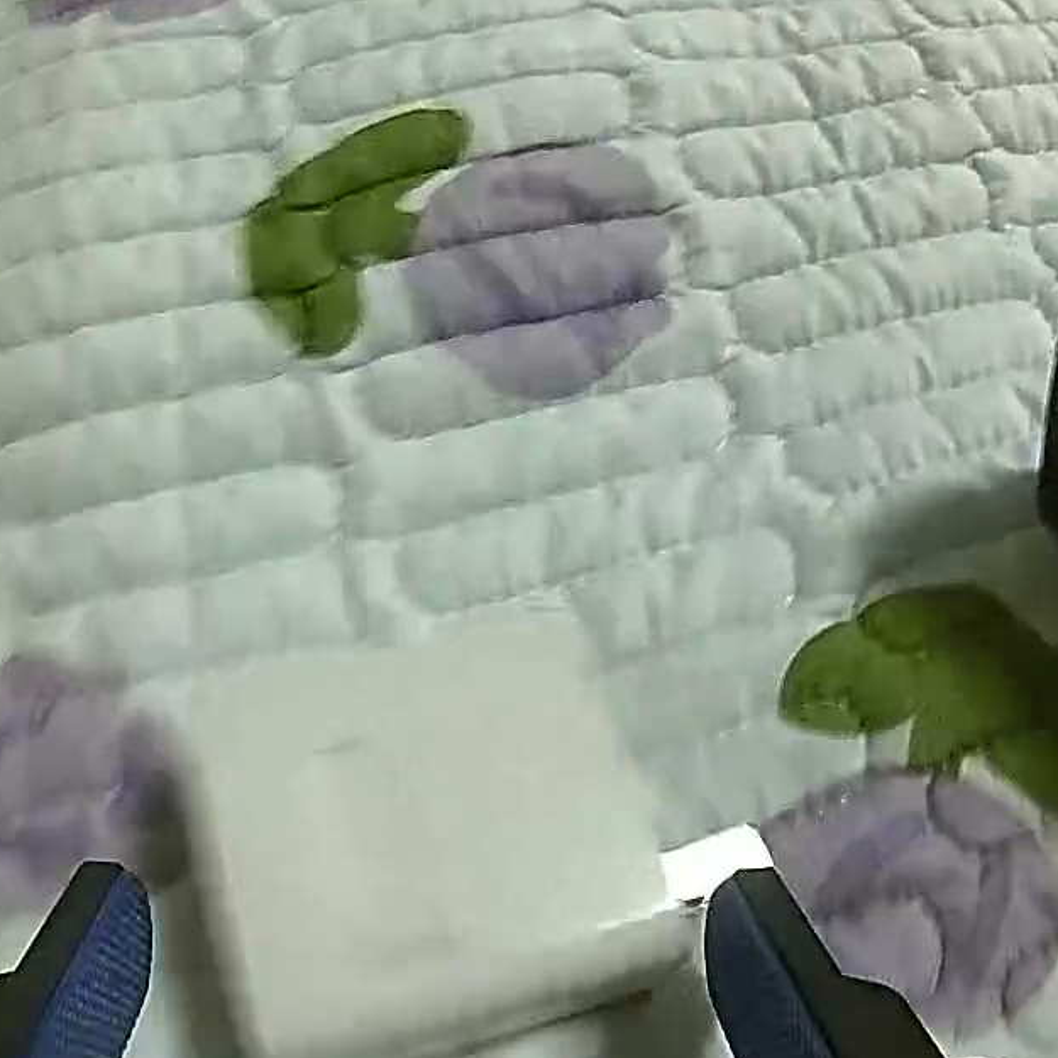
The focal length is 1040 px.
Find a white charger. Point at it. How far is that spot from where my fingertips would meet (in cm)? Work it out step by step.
Where the fingertips would meet: at (417, 886), depth ≈ 13.1 cm
White charger: at (422, 855), depth ≈ 11.7 cm
Ahead = object depth − fingertip depth = 11.7 − 13.1 = -1.4 cm
Right of the fingertips ≈ 0.1 cm
Down from the fingertips ≈ -0.7 cm
Total distance = √(ahead² + right² + down²) = √((-1.4)² + 0.1² + (-0.7)²) = 1.6 cm
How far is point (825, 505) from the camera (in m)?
0.148
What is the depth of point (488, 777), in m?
0.122
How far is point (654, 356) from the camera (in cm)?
16.1
